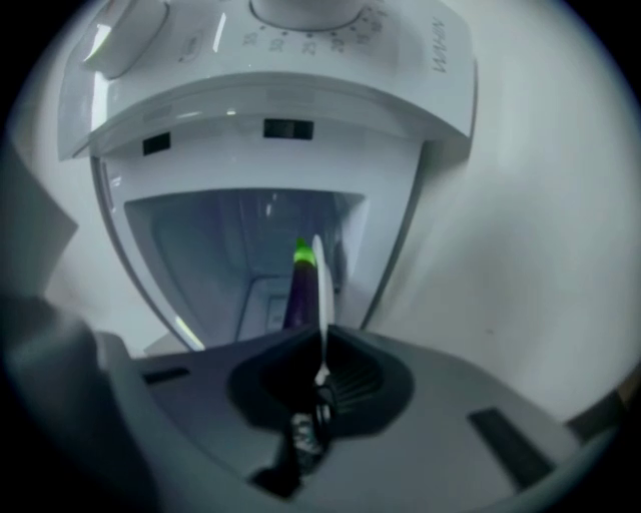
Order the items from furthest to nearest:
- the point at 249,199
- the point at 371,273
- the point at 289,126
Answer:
1. the point at 249,199
2. the point at 371,273
3. the point at 289,126

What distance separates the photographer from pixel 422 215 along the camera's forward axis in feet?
0.32

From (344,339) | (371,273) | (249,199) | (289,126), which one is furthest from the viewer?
(249,199)

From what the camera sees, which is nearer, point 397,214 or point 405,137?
point 405,137

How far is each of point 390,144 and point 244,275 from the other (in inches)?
15.37

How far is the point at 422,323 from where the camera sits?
3.80 inches

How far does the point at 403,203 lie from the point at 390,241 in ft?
0.10

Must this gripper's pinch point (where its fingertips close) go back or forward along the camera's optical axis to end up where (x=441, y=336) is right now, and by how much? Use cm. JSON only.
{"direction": "back", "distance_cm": 2.8}

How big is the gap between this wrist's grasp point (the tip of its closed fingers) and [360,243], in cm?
6.9

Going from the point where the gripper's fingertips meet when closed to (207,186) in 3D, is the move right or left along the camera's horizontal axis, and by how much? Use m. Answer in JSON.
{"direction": "left", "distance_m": 0.056}

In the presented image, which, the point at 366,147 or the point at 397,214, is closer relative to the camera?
the point at 366,147

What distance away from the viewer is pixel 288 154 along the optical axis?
6.8 centimetres

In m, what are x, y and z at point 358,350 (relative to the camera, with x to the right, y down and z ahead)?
(0.018, 0.051, 0.070)

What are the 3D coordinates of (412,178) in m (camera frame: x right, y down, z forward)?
(0.057, -0.048, 0.083)

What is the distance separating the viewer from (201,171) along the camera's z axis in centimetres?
6.1

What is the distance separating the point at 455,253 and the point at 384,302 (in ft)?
0.29

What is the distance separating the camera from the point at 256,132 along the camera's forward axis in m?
0.06

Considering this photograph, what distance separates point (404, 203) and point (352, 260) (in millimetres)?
58

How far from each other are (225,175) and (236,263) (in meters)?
0.31

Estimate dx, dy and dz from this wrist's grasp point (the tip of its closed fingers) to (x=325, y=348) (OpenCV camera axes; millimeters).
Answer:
(8, 16, -8)

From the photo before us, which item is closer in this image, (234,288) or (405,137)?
(405,137)

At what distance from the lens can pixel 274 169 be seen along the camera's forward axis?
0.07m

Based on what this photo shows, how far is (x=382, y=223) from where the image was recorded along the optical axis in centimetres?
10.0

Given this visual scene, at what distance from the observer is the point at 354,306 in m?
0.15

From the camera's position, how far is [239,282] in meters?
0.33

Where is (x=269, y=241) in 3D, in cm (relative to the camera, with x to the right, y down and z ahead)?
(-12.9, -2.8, 35.2)

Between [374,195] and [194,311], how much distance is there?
0.743ft
